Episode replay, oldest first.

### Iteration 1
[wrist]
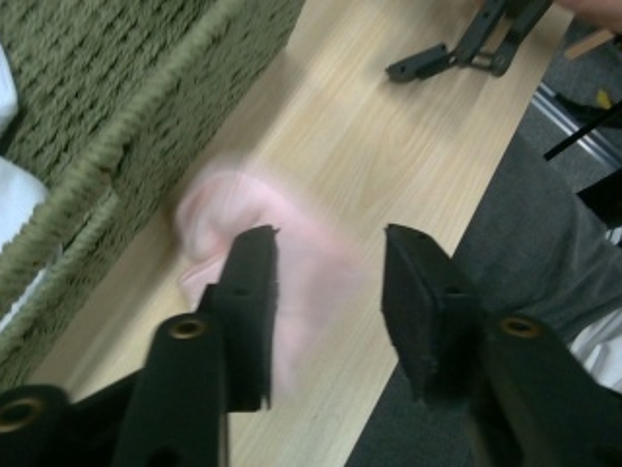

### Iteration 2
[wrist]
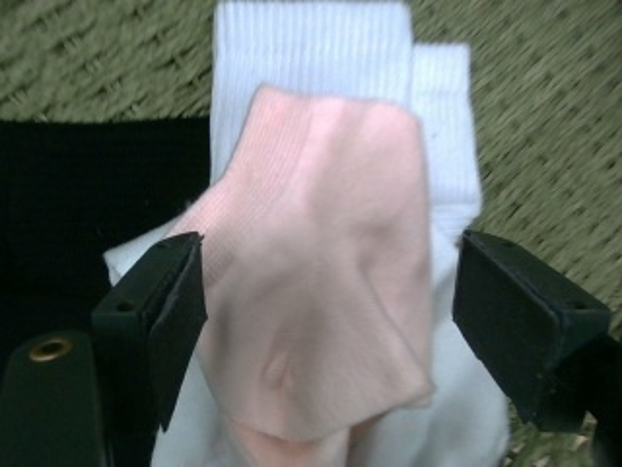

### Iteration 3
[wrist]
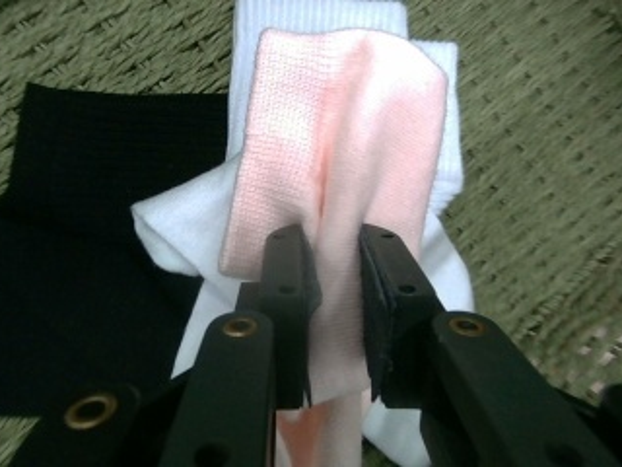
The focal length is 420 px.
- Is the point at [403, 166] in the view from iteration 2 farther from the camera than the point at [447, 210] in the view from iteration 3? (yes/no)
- no
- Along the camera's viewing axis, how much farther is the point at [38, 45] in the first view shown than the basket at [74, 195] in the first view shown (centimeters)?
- 10.7 cm
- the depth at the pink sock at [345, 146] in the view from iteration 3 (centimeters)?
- 9.6 cm
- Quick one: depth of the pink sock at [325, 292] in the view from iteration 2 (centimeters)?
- 11.0 cm
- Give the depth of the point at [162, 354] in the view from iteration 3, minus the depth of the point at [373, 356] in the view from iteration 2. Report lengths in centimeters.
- 4.3 cm
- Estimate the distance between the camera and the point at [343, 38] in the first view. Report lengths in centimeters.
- 28.5 cm
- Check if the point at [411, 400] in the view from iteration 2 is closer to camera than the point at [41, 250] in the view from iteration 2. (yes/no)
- yes
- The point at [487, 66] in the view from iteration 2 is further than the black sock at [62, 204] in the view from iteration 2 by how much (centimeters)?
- 5.1 cm
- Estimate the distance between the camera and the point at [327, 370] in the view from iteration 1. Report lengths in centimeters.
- 24.9 cm
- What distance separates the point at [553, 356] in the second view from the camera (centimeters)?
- 6.9 cm
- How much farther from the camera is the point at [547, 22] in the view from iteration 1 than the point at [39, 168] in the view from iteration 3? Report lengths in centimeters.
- 21.0 cm
